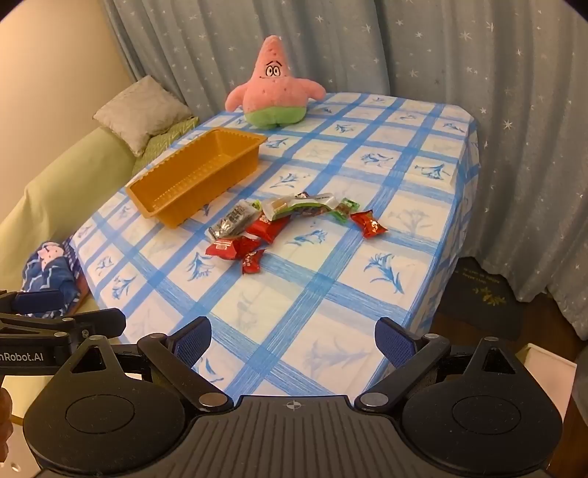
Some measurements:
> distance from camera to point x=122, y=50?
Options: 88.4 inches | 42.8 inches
42.8 inches
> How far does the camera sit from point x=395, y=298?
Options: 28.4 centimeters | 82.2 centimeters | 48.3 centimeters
28.4 centimeters
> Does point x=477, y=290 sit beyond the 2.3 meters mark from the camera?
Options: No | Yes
No
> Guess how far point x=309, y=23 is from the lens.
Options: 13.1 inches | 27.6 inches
27.6 inches
